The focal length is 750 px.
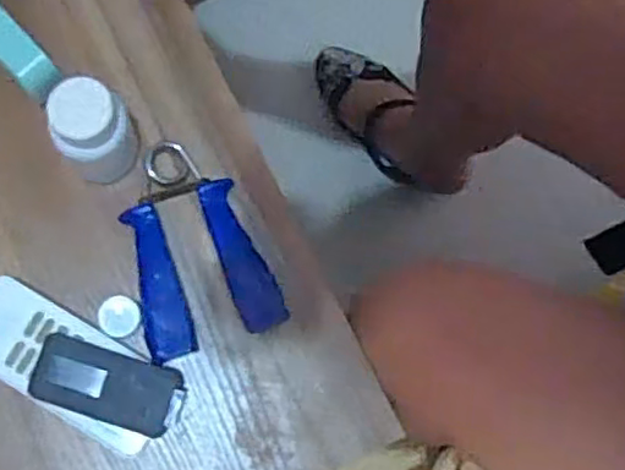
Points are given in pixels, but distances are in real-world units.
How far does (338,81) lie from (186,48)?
49.5cm

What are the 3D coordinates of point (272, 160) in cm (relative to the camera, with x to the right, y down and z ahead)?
(-5.4, -9.6, 95.6)

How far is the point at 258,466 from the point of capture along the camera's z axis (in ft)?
1.495

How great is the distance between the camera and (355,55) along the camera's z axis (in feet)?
3.256

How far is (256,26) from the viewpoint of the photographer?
1003 millimetres

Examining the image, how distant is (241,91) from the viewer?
0.994 meters

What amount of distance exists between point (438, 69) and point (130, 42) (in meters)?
0.220

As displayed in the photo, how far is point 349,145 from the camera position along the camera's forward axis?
3.236 ft

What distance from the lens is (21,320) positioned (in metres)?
0.437

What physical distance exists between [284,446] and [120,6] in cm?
31.1

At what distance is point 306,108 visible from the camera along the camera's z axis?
3.255ft

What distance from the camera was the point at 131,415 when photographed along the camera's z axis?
1.407 feet

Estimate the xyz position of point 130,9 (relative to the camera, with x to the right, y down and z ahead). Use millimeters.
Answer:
(-127, -157, 501)

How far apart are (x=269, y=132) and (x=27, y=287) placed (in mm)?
557

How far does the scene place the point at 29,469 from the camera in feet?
1.456

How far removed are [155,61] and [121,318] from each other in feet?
0.585

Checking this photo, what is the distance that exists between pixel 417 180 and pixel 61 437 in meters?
0.600

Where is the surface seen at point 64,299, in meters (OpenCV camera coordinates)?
(-0.158, 0.041, 0.457)
